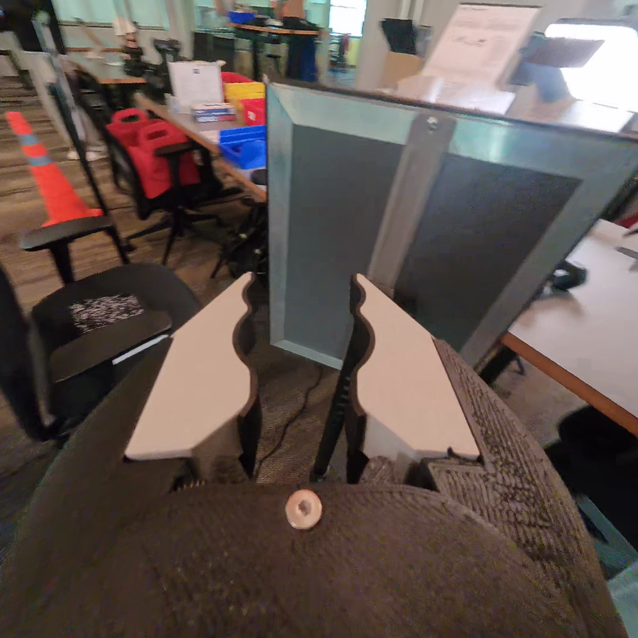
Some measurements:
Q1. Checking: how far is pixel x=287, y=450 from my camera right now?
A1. I'd estimate 118.2 centimetres.

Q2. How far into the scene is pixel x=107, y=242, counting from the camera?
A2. Somewhere near 198.1 centimetres.

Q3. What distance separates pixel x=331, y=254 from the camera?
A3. The camera is 29.0 centimetres from pixel x=331, y=254.

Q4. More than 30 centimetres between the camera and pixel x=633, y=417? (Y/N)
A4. Y

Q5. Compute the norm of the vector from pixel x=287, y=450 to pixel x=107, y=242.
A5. Around 187.9 centimetres.

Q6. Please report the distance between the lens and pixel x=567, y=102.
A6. 93.5 centimetres.

